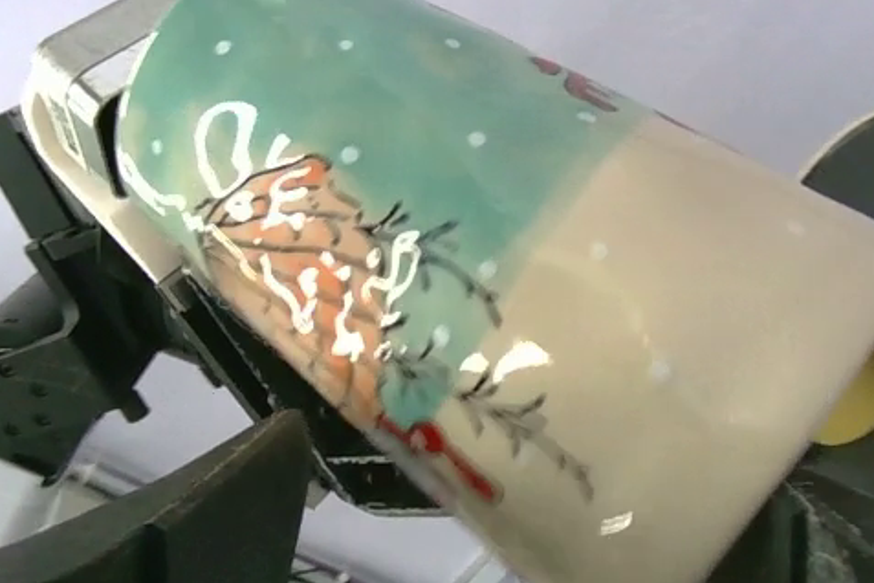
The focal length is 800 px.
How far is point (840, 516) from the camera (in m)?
0.091
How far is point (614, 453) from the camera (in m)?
0.101
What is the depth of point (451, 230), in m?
0.111
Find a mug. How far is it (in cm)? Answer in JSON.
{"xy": [579, 308], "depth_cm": 10.3}
